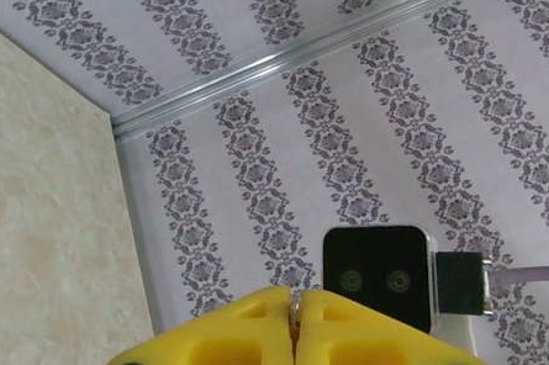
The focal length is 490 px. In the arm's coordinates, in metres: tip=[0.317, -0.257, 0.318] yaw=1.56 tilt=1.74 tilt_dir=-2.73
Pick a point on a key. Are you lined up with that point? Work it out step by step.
Key: at (296, 311)
Where the gripper would land if lowered straight down: left of the image
Gap right in the image ≈ -0.005 m, after correcting for the viewing angle (in raw pixels, the point is right of the landing spot)
Gap up in the image ≈ -0.013 m
Image right, in the arm's axes = (cos(yaw), sin(yaw)) = (cos(1.56), sin(1.56)) = (0.011, 1.000)
Image up, in the arm's axes = (-sin(yaw), cos(yaw)) = (-1.000, 0.011)
Move = gap right * image right + gap up * image up = -0.005 * (0.011, 1.000) + (-0.013) * (-1.000, 0.011) = (0.013, -0.005) m
New position = tip + move = (0.317, -0.257) + (0.013, -0.005) = (0.330, -0.262) m
Distance to move = sqrt(0.013^2 + (-0.005)^2) = 0.014 m
Lined up (within 0.02 m)? 0.014 < 0.02, so yes
